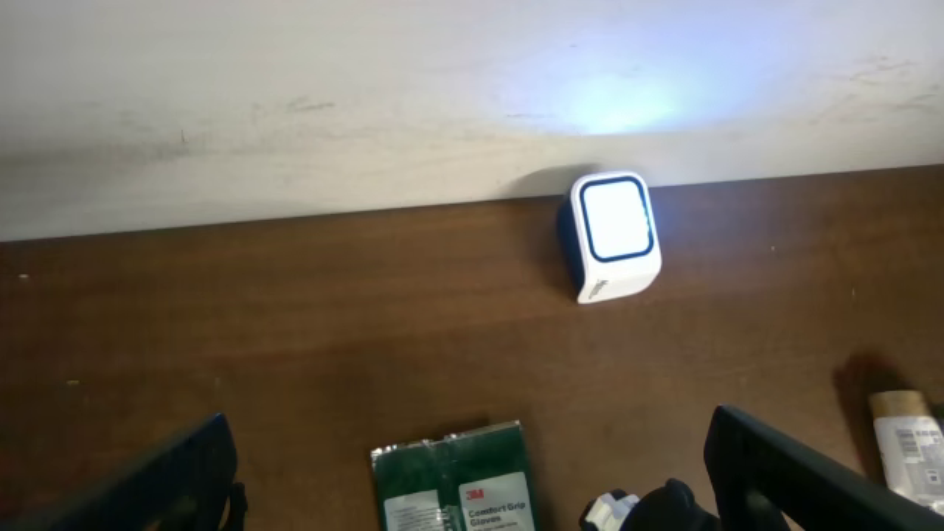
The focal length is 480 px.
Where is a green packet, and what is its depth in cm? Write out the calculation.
Position in the image: (453, 481)
Opposite edges: (378, 498), (530, 475)
Span in the image = √((530 − 378)² + (498 − 475)²) = 154 px
True span ≈ 14.0 cm
Depth = focal length × true span ÷ span in the image = 480 × 14.0 ÷ 154 = 43.6 cm
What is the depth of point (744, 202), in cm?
62.8
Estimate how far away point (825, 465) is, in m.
0.07
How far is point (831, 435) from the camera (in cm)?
51.4
